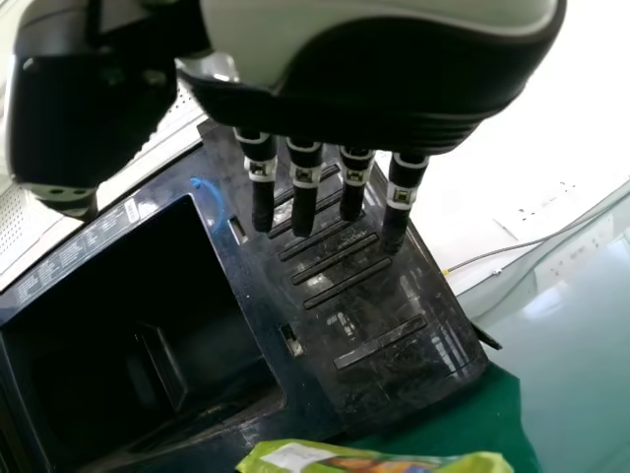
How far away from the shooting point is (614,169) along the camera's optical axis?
64.7cm

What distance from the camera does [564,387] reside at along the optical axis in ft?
1.841

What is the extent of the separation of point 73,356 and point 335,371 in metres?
0.424

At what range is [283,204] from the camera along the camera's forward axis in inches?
10.09

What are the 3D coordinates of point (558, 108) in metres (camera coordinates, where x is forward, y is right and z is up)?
(0.696, 0.473, 0.266)

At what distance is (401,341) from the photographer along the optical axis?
0.232 metres

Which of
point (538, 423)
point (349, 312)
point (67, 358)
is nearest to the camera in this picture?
point (349, 312)

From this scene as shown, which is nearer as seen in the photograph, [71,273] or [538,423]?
[71,273]

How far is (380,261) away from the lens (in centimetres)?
24.1

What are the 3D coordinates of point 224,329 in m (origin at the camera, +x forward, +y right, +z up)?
(0.611, -0.204, -0.172)

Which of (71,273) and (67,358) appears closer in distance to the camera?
(71,273)

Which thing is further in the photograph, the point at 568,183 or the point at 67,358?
the point at 568,183

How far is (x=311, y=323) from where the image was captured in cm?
24.3

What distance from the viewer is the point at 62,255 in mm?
300

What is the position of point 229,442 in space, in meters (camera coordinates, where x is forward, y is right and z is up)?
(0.253, -0.087, -0.166)

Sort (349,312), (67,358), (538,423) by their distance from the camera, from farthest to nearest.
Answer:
(538,423), (67,358), (349,312)

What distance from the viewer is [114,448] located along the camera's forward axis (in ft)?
1.258

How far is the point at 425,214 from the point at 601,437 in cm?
56.0

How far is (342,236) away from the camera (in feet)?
0.810

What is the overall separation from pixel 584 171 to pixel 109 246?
2.680ft

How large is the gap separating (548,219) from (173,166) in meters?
0.660

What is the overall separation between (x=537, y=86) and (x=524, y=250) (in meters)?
0.377

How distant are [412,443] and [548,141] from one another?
0.699 metres
